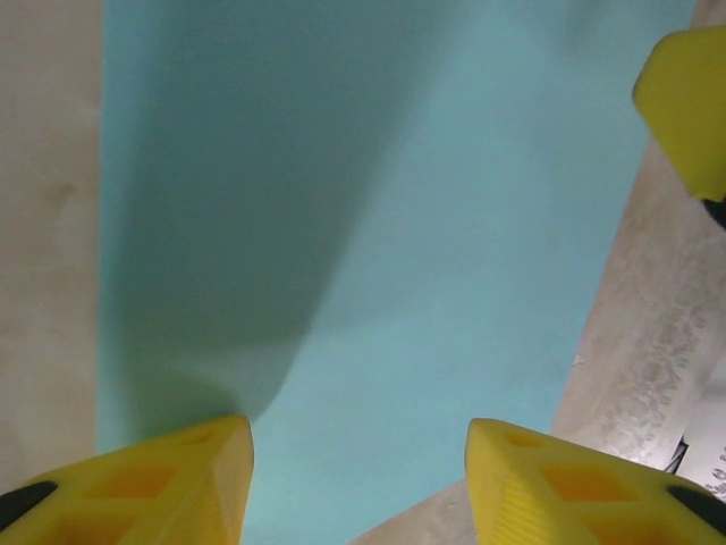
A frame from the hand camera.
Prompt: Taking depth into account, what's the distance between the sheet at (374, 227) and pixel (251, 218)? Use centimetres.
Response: About 3.1 centimetres apart.

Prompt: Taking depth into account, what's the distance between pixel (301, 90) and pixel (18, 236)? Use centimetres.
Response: About 5.0 centimetres apart.

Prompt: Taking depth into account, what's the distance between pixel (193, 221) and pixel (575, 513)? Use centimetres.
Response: About 7.2 centimetres apart.

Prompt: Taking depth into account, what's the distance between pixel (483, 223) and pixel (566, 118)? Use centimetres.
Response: About 4.5 centimetres apart.

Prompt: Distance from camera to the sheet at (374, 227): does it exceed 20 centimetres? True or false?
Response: false

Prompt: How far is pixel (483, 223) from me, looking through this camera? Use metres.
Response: Somewhere near 0.128 metres.

